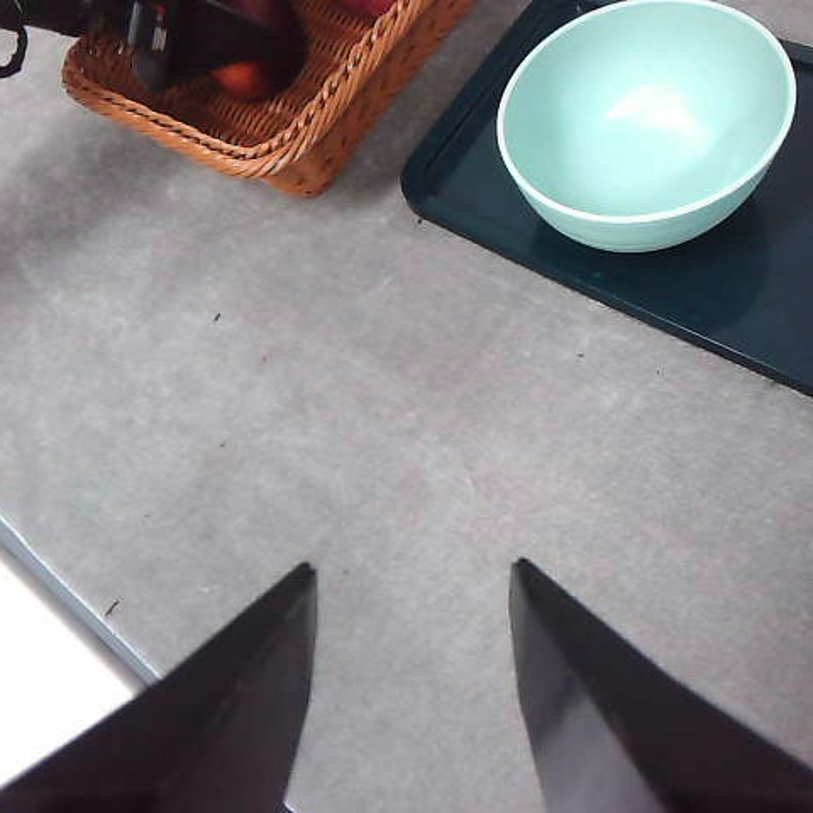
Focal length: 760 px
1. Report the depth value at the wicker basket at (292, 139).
36.8 cm
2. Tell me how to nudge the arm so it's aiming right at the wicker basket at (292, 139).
left 5.7 cm, up 5.8 cm
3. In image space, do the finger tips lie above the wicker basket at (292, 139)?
no
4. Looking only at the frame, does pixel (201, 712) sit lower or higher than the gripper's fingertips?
lower
